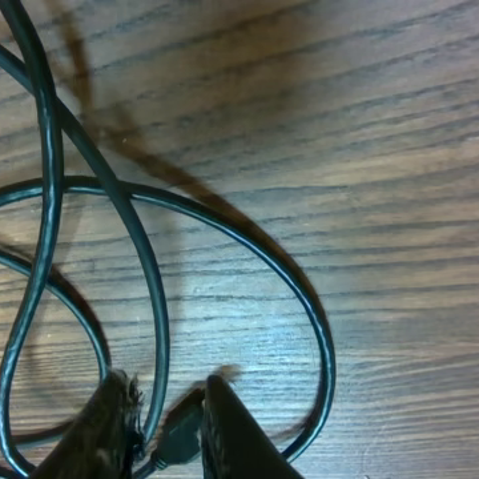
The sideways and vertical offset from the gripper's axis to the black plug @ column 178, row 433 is 0.001 metres right and 0.064 metres down.
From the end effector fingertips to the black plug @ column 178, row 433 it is 0.079 metres.
